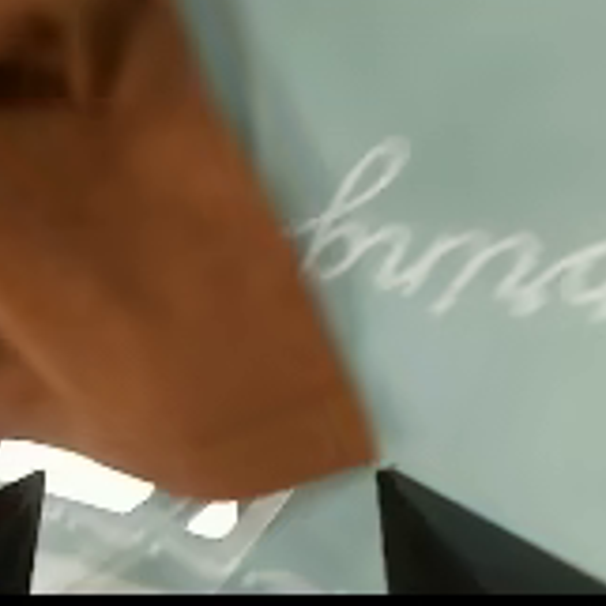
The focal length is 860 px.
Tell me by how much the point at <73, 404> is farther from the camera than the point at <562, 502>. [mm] approximately 46 mm
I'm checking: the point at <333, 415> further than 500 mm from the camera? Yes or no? no
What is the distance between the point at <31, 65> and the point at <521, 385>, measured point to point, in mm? approximately 161 mm
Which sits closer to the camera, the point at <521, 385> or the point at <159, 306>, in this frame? the point at <521, 385>
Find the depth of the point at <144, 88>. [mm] approximately 237 mm
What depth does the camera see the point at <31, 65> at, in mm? approximately 245 mm
